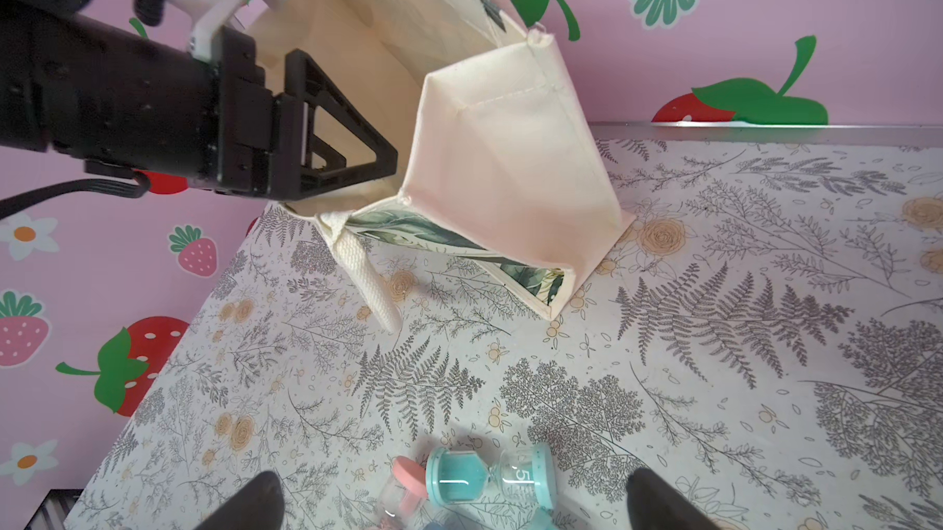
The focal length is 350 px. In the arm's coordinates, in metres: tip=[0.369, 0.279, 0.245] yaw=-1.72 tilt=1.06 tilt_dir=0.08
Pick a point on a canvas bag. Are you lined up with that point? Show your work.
Canvas bag: at (508, 114)
Going straight down, the gripper lands at: (563, 514)
Error right in the image ≈ 0.023 m, after correcting for the viewing angle (in raw pixels, the point is left of the landing spot)
Error up in the image ≈ 0.177 m
Image right, in the arm's axes = (cos(yaw), sin(yaw)) = (cos(-1.72), sin(-1.72)) = (-0.149, -0.989)
Image up, in the arm's axes = (-sin(yaw), cos(yaw)) = (0.989, -0.149)
Move = error right * image right + error up * image up = 0.023 * (-0.149, -0.989) + 0.177 * (0.989, -0.149) = (0.172, -0.049) m
Goal = tip + move = (0.369, 0.279) + (0.172, -0.049) = (0.541, 0.230) m
Distance to move = sqrt(0.172^2 + (-0.049)^2) = 0.179 m
Lined up (within 0.02 m)? 0.179 >= 0.02, so no
